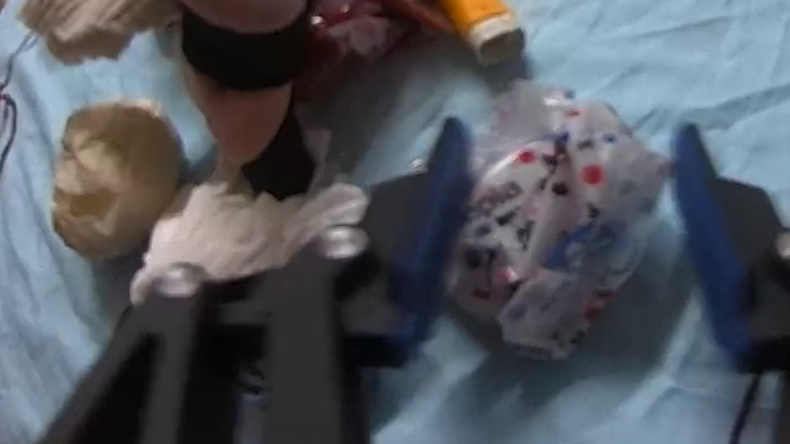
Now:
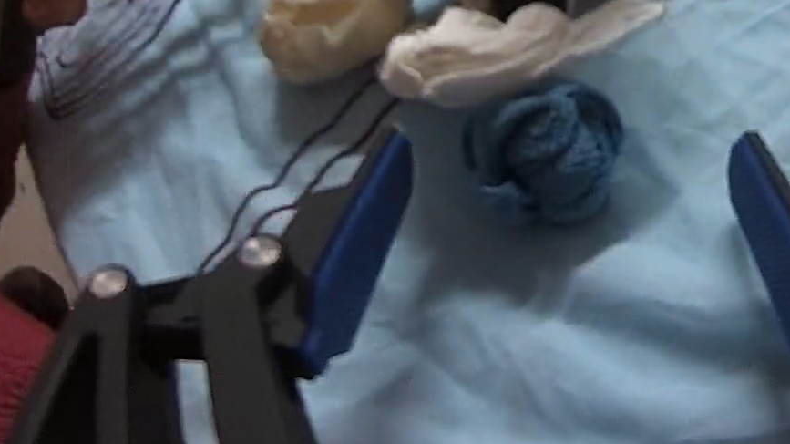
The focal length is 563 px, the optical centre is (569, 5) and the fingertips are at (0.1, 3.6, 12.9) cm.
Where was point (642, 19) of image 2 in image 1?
[346, 211]
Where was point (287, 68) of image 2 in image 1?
[84, 253]
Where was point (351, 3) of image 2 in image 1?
[110, 194]
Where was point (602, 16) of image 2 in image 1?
[314, 212]
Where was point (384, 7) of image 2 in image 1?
[142, 190]
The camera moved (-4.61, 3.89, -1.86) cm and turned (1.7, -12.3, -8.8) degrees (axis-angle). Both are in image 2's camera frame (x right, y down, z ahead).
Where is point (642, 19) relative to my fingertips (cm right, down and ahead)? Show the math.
In image 1: (346, 211)
Lens distortion: too large to triangulate
Depth: about 13.1 cm
Right of the camera = (x - centre x) * depth / focal length = (642 - 569) * 13.1 / 563 = 1.7 cm
Down from the camera = (y - centre y) * depth / focal length = (19 - 5) * 13.1 / 563 = 0.3 cm
Offset = (right, down, depth) - fingertips = (1.7, 0.3, 13.1) - (0.1, 3.6, 12.9) = (1.6, -3.3, 0.2) cm
Between the fingers? no
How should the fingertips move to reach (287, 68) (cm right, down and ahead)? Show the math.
In image 1: (84, 253)
Lens distortion: too large to triangulate
Depth: about 15.8 cm
Right of the camera: about -8.7 cm
Down from the camera: about 2.0 cm
Offset = (right, down, depth) - fingertips = (-8.7, 2.0, 15.8) - (0.1, 3.6, 12.9) = (-8.8, -1.6, 2.9) cm
Between the fingers? no
